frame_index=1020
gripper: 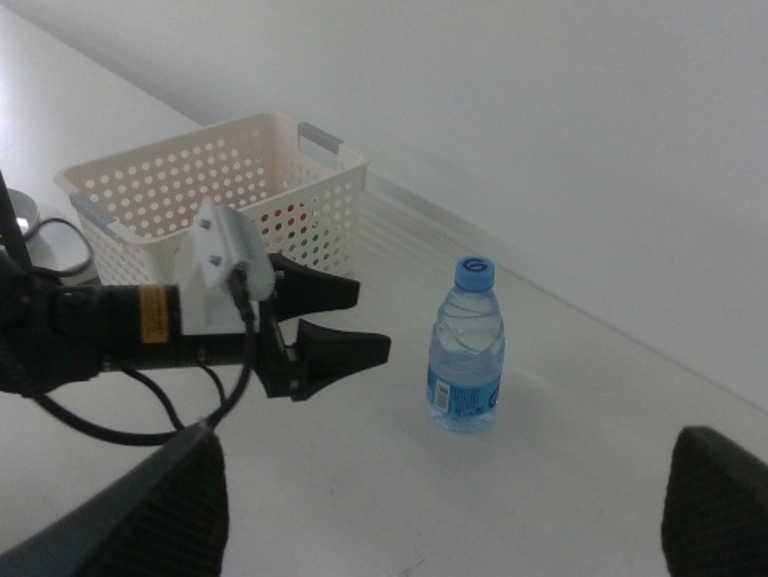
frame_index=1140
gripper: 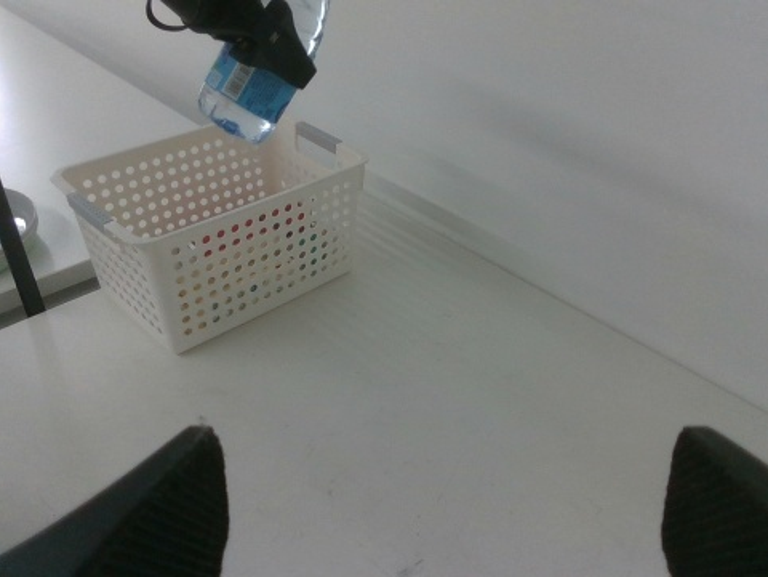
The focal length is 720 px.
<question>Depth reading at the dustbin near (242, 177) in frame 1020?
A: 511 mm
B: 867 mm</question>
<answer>B</answer>
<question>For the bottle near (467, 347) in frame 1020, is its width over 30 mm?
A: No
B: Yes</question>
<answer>B</answer>
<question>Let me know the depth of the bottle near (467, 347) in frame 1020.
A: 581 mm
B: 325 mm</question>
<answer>A</answer>
